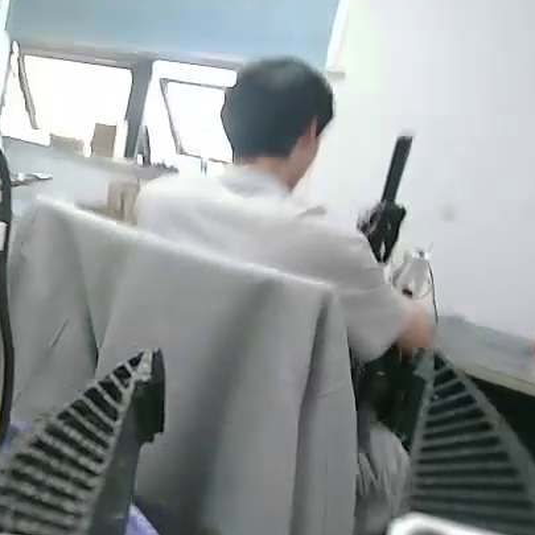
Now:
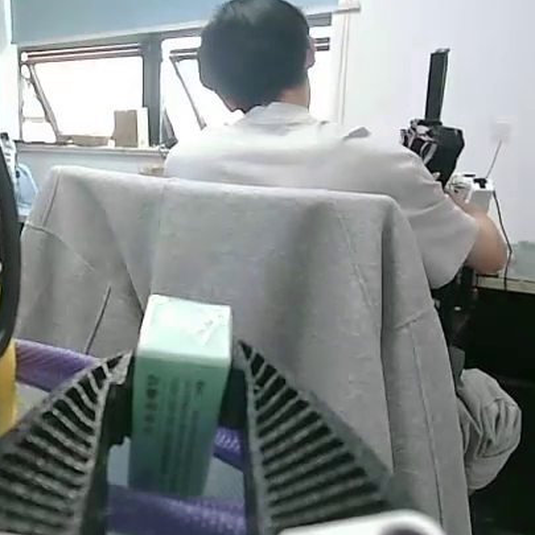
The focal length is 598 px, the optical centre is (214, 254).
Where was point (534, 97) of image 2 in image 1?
[484, 185]
